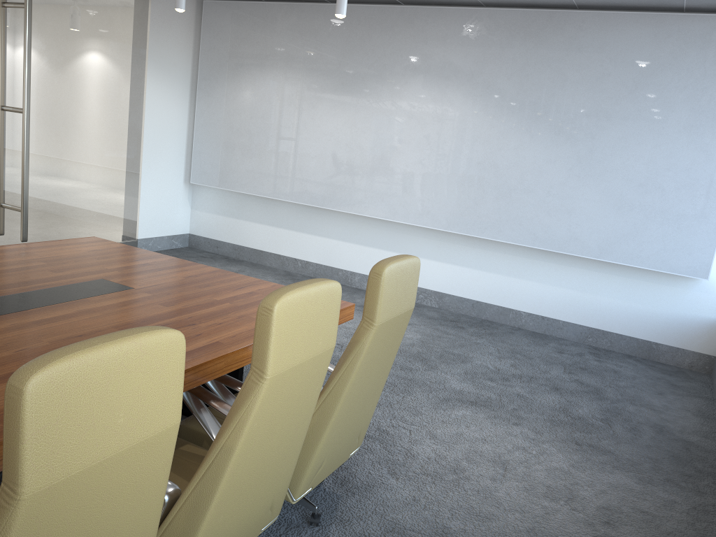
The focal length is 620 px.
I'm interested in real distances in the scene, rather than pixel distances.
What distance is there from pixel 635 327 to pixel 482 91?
3042 mm

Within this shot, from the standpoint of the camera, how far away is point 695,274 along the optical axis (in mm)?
6125

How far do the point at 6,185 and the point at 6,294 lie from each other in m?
4.05

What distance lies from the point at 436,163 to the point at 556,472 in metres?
4.12

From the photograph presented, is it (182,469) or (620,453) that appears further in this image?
(620,453)

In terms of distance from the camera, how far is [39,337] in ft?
8.70

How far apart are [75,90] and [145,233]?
2.12 meters

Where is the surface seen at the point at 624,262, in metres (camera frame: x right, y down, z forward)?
(2.75, -0.06, 6.40)

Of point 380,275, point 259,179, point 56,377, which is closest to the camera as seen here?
point 56,377

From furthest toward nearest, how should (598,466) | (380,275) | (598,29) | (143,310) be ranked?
1. (598,29)
2. (598,466)
3. (143,310)
4. (380,275)

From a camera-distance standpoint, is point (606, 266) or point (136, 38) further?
point (136, 38)

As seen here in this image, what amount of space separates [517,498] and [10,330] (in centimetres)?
278

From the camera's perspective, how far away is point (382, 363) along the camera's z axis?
294 cm

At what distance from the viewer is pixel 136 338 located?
1.38 metres

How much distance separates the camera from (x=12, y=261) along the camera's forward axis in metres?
3.79

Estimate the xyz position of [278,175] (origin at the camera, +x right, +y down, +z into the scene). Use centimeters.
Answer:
(-105, -122, 817)

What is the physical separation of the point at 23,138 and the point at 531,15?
5.44 meters

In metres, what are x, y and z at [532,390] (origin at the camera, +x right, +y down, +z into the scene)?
(1.48, 1.04, 5.28)

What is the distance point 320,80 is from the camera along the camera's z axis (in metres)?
7.72

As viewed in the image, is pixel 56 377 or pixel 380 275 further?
pixel 380 275

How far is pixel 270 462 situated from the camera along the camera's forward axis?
2.24 meters

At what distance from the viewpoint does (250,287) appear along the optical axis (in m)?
3.92

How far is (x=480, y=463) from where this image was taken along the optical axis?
3919 mm
